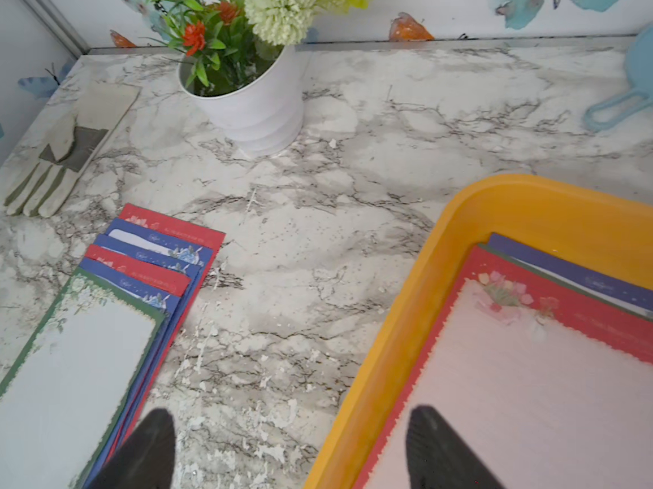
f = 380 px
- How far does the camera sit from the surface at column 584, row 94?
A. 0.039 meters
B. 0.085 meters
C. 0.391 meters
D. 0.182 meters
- C
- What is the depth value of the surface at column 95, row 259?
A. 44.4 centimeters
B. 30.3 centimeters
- A
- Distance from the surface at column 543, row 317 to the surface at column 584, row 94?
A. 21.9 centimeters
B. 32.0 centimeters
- A
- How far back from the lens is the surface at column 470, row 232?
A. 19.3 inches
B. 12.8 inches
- B
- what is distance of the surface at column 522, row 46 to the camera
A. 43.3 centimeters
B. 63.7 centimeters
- A
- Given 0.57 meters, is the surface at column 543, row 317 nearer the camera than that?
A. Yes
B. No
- A
